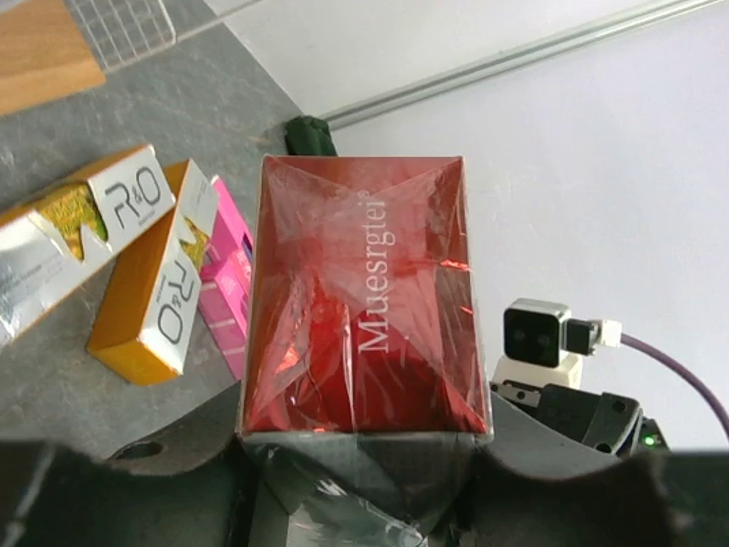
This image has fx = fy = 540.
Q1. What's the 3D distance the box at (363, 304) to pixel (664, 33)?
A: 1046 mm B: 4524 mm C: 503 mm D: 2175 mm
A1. A

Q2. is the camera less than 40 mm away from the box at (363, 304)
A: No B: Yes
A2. A

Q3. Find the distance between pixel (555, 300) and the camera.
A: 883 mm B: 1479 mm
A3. A

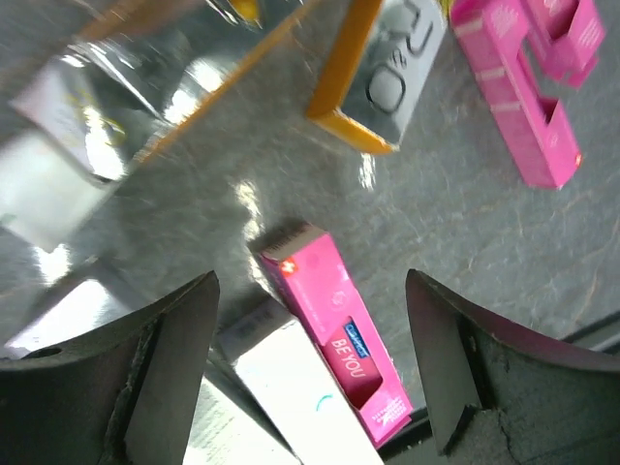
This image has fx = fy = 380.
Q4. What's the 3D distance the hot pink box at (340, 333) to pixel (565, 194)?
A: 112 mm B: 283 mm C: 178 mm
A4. B

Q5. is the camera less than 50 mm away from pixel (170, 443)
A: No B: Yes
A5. A

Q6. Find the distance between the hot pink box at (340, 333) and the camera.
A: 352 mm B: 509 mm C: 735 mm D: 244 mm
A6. D

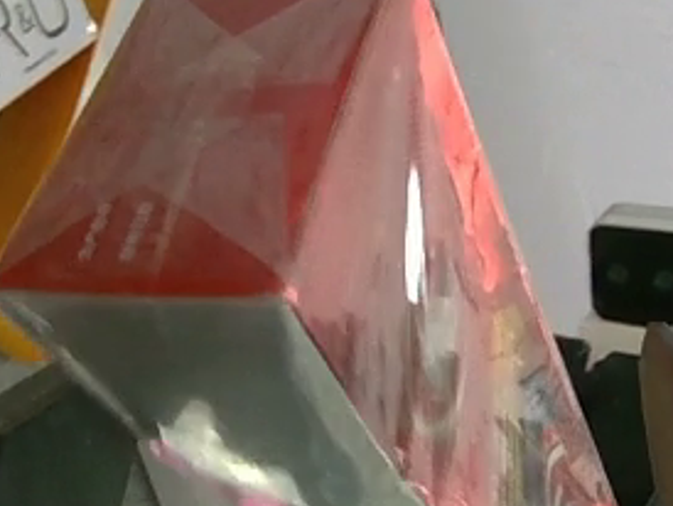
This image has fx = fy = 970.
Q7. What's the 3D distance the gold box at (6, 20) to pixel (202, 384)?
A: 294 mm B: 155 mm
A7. A

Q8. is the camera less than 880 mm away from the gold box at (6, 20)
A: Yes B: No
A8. A

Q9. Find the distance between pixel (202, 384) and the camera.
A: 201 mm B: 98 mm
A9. B

